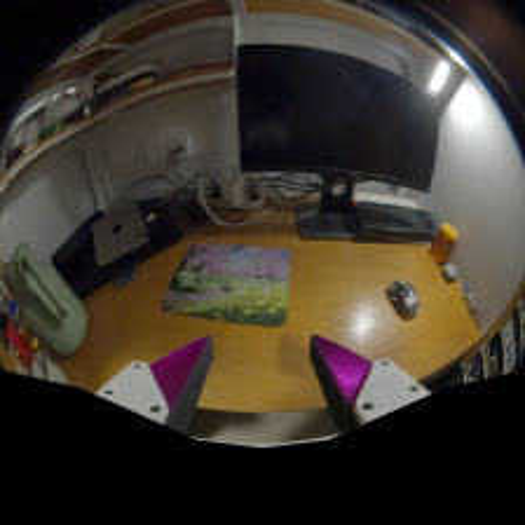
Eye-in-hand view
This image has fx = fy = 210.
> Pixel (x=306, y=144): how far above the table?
0.250 m
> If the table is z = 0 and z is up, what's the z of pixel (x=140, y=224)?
0.054 m
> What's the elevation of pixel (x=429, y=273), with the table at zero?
0.000 m
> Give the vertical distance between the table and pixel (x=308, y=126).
0.295 m
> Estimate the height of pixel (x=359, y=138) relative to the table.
0.284 m
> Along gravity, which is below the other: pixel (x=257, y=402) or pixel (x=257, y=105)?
pixel (x=257, y=402)
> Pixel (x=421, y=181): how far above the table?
0.209 m
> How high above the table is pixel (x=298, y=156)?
0.219 m
